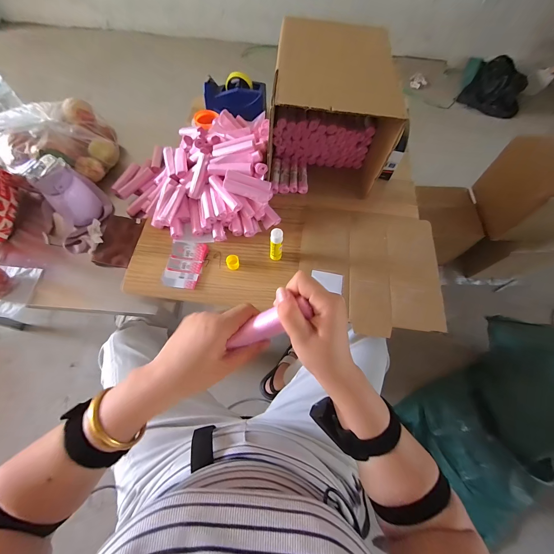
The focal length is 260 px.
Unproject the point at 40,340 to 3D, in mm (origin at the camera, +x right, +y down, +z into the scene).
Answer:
(-977, 262, 1092)

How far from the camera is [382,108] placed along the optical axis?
0.561 m

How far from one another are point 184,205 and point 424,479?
0.729 meters

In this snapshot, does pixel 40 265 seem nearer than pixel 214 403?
No

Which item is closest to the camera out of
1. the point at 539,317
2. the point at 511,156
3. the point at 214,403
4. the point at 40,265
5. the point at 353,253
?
the point at 214,403

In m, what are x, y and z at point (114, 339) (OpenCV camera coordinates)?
(-0.387, 0.150, 0.630)

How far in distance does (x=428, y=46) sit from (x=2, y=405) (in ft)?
10.440

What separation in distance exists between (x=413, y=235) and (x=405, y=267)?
11.4 cm

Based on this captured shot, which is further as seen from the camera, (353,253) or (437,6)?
(437,6)

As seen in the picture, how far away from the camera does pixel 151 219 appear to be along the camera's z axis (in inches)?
28.14

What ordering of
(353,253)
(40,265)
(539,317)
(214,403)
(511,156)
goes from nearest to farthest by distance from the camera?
(214,403), (353,253), (40,265), (511,156), (539,317)

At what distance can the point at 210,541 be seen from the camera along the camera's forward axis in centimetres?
18.9

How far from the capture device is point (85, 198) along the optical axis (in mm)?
738

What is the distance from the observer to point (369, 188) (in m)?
0.738

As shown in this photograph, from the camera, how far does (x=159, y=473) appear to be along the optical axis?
1.352 feet

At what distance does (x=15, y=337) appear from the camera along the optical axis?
111.9cm

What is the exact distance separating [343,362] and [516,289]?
1.382 m

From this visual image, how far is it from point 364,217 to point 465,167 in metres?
1.713

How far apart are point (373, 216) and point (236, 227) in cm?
39.4

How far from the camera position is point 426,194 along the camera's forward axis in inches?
48.53

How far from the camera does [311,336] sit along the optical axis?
0.259 m

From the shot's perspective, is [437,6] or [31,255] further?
[437,6]

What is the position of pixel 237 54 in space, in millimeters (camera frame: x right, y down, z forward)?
(-308, -1736, 2061)
